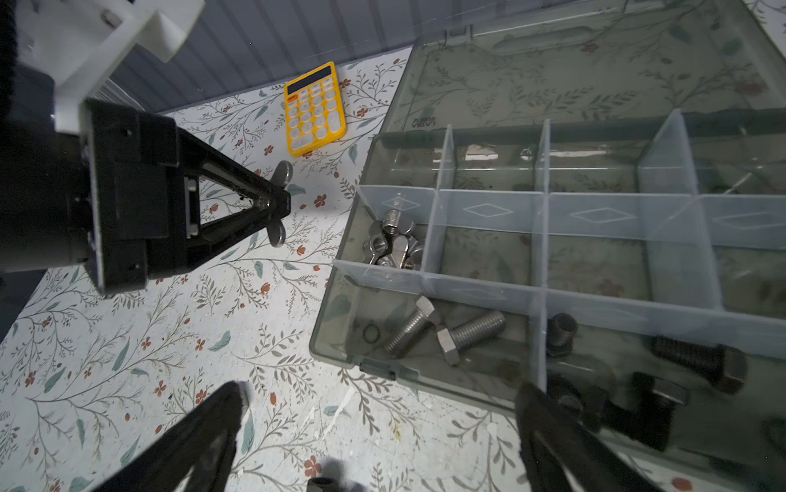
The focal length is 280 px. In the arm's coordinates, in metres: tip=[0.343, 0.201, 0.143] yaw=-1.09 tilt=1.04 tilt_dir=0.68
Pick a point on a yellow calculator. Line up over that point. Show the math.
Yellow calculator: pixel (314, 109)
Going straight down, the gripper lands at: (433, 405)
Gap right in the picture: about -0.122 m
Gap up in the picture: about 0.337 m
Picture right, in the arm's axes = (cos(yaw), sin(yaw)) = (cos(-1.09), sin(-1.09)) = (0.462, -0.887)
Picture up, in the arm's axes = (-sin(yaw), cos(yaw)) = (0.887, 0.462)
Move = gap right * picture right + gap up * picture up = -0.122 * (0.462, -0.887) + 0.337 * (0.887, 0.462) = (0.243, 0.264) m
Goal = tip + move = (0.343, 0.201) + (0.243, 0.264) = (0.586, 0.465) m
Distance to move = sqrt(0.243^2 + 0.264^2) = 0.359 m
Lined up before the move (within 0.02 m)? 0.359 >= 0.02, so no
